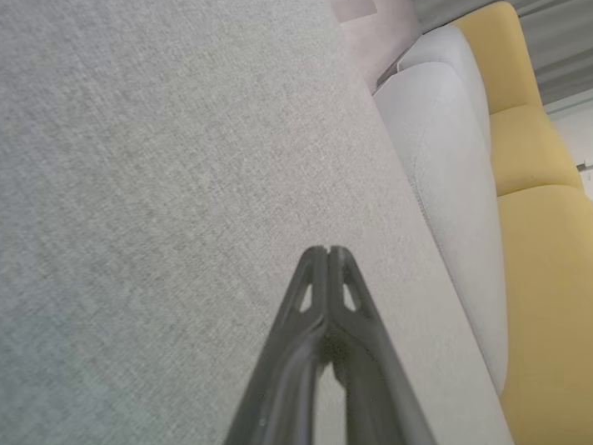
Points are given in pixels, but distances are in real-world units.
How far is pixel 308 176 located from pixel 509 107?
278.0 centimetres

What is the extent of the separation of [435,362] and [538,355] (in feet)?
2.315

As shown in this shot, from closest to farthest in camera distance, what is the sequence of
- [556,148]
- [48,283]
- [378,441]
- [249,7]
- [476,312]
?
[378,441]
[48,283]
[249,7]
[476,312]
[556,148]

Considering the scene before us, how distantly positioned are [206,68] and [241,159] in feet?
0.153

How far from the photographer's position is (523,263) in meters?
1.182

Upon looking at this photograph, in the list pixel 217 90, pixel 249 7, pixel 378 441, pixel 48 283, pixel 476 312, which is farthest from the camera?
pixel 476 312

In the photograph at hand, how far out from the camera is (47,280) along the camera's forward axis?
124 mm

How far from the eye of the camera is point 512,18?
2434 millimetres

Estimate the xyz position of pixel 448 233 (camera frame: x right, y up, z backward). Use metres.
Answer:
(0.257, -0.019, -0.670)

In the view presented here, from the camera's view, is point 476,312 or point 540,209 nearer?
point 476,312

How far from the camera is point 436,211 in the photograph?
654mm

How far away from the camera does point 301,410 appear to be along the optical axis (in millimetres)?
63

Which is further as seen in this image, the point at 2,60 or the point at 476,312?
the point at 476,312

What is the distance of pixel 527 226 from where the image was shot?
135.0 centimetres

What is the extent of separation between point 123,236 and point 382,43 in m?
2.188

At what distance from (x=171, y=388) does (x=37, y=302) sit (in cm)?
5.3

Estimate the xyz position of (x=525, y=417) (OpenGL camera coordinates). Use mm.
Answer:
(459, -393, -771)

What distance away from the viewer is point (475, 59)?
2.517 m

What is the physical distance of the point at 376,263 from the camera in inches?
11.65

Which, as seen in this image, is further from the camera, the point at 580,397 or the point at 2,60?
the point at 580,397

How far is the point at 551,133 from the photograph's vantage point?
1.972 m

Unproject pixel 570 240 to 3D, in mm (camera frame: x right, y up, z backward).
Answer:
(838, -55, -1180)

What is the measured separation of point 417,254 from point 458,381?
0.450 feet
